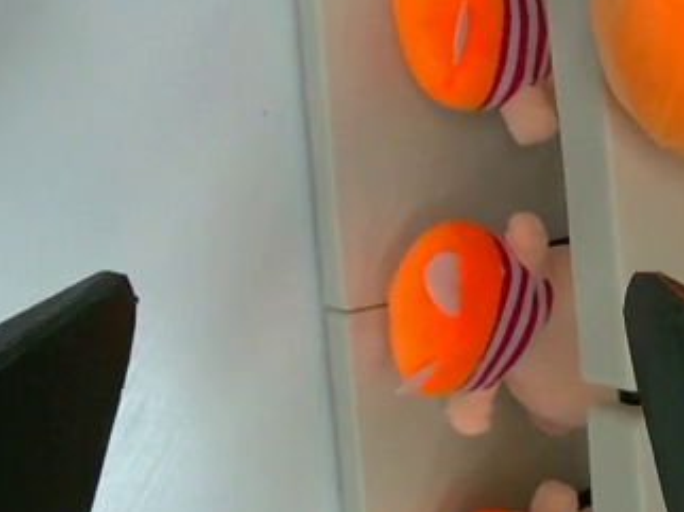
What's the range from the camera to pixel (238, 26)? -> About 43.6 cm
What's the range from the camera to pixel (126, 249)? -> About 41.9 cm
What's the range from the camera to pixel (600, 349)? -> About 27.1 cm
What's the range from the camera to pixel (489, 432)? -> About 48.5 cm
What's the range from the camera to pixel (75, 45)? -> About 40.2 cm
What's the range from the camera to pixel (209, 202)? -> About 43.6 cm
